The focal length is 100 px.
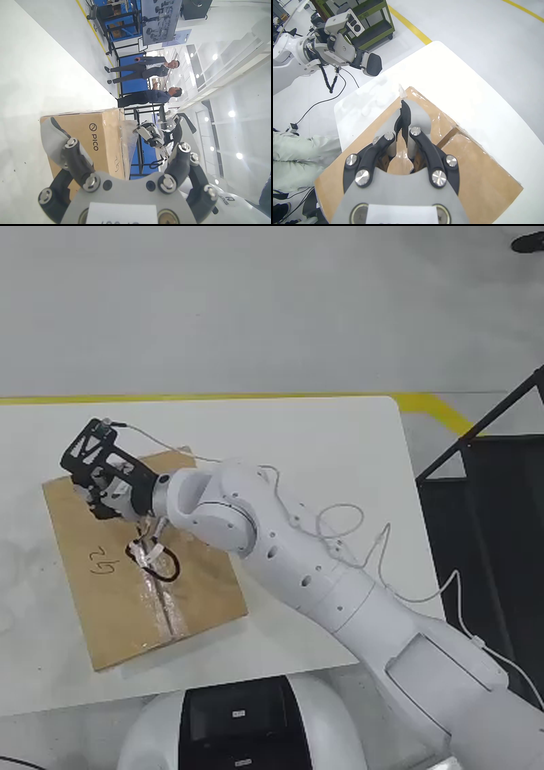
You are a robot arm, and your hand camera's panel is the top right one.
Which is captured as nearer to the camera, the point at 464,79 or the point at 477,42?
the point at 464,79

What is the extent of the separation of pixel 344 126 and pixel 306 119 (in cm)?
136.0

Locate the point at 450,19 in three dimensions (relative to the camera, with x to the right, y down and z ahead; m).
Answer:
(0.711, -1.312, 1.406)

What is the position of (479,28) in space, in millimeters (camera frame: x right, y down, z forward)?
(1026, -1052, 1223)

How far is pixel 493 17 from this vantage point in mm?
1245

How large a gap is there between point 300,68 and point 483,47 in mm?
1619

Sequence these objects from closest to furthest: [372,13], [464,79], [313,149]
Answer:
[464,79] → [313,149] → [372,13]

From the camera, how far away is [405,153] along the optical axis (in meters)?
0.175

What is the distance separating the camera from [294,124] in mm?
1260

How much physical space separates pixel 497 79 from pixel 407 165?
49.82 inches

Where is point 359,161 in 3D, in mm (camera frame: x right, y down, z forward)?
(-31, 38, 69)

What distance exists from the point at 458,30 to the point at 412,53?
720mm

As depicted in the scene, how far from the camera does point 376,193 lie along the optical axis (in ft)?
0.171

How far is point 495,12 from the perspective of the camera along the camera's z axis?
1.269 m

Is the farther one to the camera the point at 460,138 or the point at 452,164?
the point at 460,138

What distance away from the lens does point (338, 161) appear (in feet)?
0.685

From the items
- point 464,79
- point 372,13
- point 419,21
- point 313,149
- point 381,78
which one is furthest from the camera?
point 419,21

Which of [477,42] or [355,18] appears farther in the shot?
[477,42]

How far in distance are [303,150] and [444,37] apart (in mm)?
1832

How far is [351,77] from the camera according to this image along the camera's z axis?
1.392m

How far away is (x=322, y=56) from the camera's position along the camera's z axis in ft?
0.687

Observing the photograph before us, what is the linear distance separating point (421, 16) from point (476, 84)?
74.67 inches

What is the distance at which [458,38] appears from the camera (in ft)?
4.059
